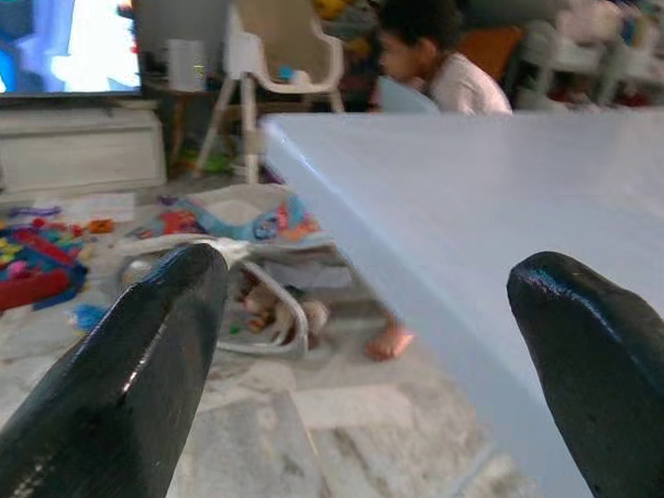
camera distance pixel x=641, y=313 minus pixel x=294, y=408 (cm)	-96.8
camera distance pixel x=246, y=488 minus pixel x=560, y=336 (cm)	79.4
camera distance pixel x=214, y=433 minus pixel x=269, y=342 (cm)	-22.4
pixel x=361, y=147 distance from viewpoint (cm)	42.0
